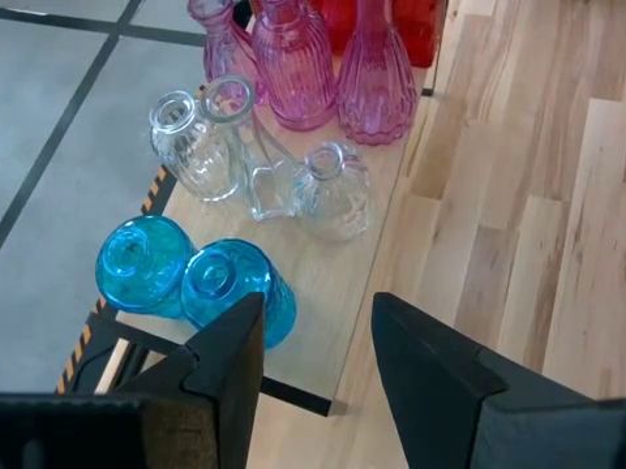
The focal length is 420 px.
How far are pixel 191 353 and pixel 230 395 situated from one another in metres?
0.01

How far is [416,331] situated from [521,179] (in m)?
0.48

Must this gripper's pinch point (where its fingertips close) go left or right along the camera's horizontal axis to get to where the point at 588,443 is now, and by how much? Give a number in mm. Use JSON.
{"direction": "right", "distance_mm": 25}

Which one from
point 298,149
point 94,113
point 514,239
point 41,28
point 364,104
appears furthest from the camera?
point 41,28

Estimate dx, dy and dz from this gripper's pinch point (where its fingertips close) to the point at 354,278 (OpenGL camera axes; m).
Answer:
(0.029, -0.014, -0.225)

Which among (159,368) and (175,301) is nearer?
(159,368)

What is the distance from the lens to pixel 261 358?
0.322ft

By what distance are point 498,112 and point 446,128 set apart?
2.58 inches

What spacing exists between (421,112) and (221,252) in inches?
15.65

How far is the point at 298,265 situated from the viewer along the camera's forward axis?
0.35 meters

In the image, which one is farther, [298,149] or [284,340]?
[298,149]

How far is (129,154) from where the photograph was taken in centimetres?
168.0

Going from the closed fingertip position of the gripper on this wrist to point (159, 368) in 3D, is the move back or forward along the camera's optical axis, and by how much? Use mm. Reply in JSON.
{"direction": "back", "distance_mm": 44}

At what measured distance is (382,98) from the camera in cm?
34.5

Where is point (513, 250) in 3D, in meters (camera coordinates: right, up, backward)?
(0.217, -0.018, -0.471)

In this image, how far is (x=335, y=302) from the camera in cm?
33.0

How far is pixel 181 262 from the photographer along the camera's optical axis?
28.0 cm

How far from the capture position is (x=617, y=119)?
0.51 meters

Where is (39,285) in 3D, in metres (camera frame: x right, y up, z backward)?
(-1.017, -0.192, -1.497)

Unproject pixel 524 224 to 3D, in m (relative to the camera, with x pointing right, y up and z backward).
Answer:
(0.234, 0.011, -0.481)

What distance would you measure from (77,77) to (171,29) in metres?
0.49

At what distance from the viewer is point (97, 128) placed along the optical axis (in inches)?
69.46

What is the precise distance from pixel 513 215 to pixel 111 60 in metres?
2.00

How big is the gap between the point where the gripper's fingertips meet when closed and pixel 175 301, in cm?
19.3

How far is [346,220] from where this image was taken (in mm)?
332

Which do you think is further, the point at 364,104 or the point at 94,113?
the point at 94,113

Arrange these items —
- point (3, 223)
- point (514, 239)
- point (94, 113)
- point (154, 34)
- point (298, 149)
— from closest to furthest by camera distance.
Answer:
point (298, 149)
point (514, 239)
point (3, 223)
point (94, 113)
point (154, 34)
